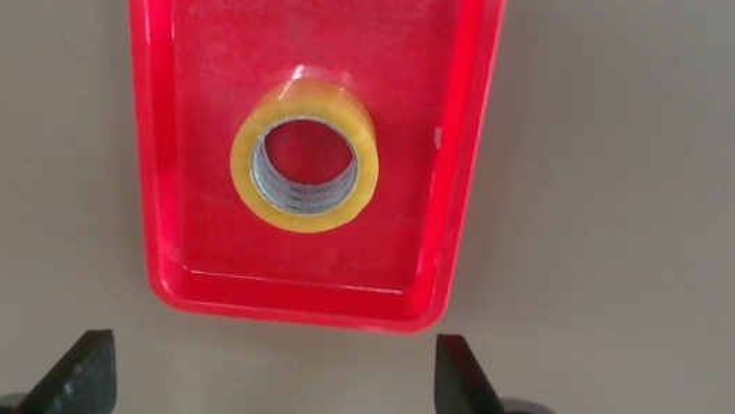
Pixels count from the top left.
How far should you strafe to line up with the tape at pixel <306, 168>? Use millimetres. right: 5
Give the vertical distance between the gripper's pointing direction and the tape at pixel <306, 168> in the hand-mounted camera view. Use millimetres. up: 8
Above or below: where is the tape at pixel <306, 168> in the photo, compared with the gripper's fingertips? above
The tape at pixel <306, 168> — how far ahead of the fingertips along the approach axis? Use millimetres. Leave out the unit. 304
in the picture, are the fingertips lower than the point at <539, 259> yes
